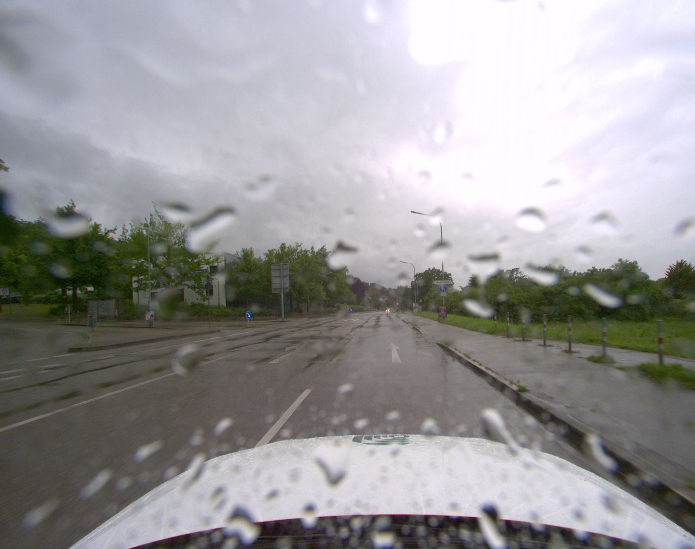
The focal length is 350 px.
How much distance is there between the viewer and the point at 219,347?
13.8 metres

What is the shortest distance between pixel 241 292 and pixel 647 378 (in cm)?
5034

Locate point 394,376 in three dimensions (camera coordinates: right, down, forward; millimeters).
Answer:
(1032, 2173, 7311)

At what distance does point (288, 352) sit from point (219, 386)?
198 inches

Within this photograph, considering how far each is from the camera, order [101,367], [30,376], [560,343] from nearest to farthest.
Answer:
[30,376] < [101,367] < [560,343]

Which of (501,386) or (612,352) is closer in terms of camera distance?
(501,386)

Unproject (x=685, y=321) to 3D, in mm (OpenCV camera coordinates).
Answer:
(48102, 6489, 45368)

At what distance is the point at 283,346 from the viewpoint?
1375 cm

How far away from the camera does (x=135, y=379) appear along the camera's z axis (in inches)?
295

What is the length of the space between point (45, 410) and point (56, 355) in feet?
27.0

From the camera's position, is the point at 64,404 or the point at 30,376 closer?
the point at 64,404

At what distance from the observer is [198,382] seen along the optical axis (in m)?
7.25

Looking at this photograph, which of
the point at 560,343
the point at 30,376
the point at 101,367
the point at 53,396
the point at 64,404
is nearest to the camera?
the point at 64,404

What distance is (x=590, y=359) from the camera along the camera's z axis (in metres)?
7.15

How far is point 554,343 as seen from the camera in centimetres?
1031

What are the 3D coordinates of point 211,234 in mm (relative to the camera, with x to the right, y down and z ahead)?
(-17169, -4942, 47027)

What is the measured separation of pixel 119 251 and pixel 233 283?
13660 mm

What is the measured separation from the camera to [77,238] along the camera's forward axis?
44773 mm

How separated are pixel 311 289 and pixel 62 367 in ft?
165

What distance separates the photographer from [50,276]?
43.3 meters

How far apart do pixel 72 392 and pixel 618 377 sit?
9.74 metres

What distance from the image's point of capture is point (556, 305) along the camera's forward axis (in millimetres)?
49496
